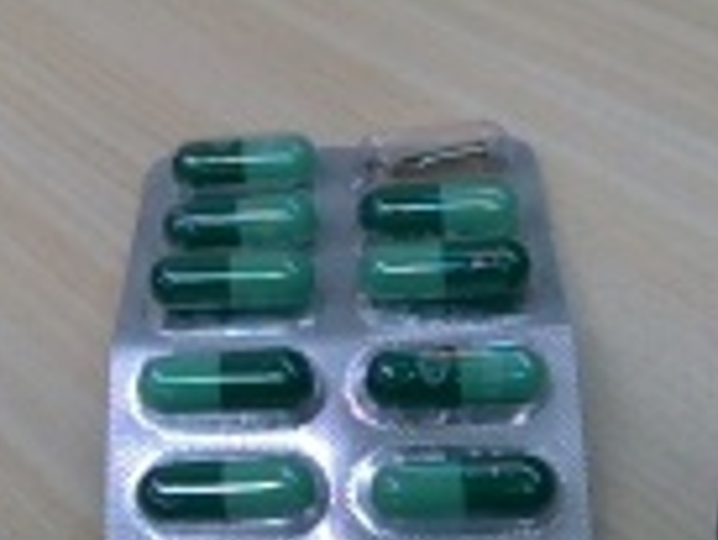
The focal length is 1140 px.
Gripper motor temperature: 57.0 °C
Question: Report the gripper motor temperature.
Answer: The gripper motor temperature is 57.0 °C.

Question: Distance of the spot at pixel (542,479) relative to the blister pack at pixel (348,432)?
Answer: Between the blister pack at pixel (348,432) and the spot at pixel (542,479), the distance is 0.9 in.

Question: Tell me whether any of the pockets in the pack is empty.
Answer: Yes, one is empty.

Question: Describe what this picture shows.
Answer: A silver blister pack of two-tone green capsules, with one empty pocket at the top right, is in front of a light wood-grain surface.

